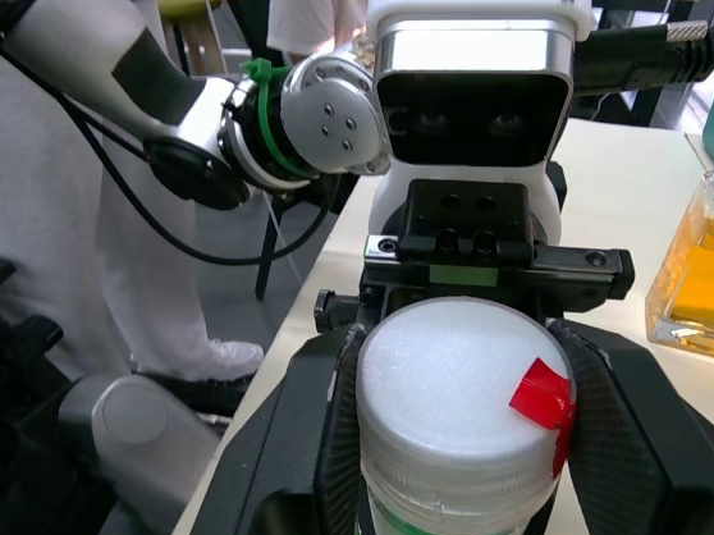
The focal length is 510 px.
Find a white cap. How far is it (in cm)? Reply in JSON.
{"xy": [453, 461], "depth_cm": 7.4}
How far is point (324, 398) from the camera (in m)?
0.071
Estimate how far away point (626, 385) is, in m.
0.069
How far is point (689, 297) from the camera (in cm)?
33.4
